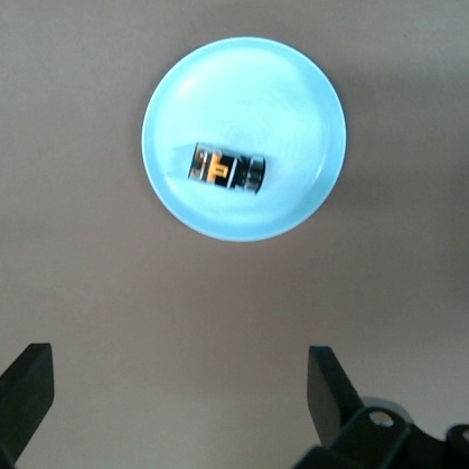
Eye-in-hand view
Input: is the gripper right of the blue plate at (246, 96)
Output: No
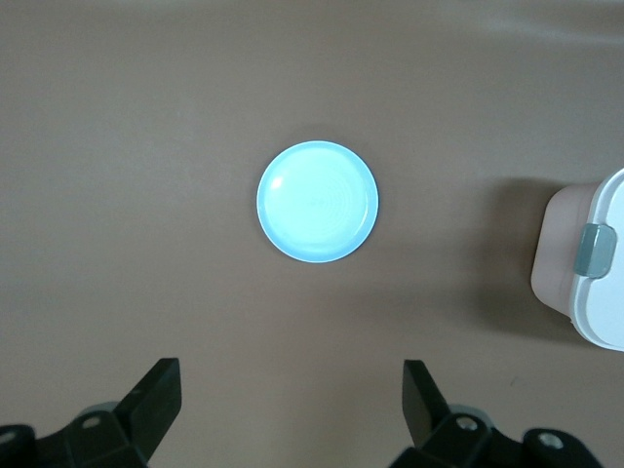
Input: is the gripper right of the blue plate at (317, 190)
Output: No
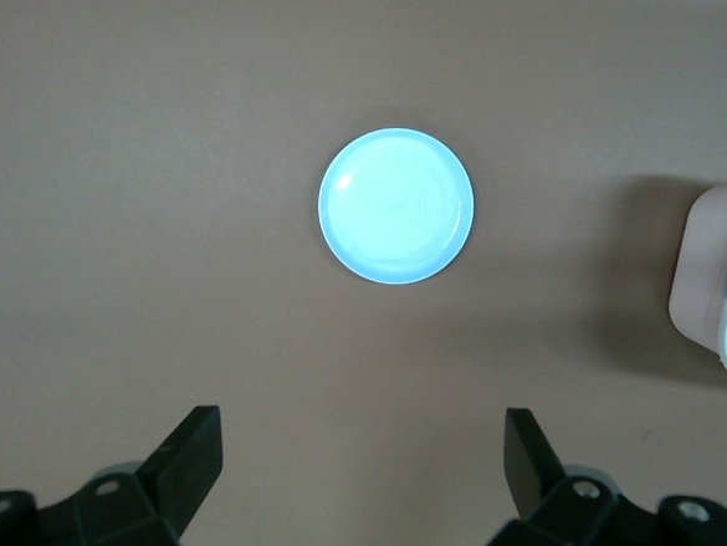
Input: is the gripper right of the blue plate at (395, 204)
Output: No
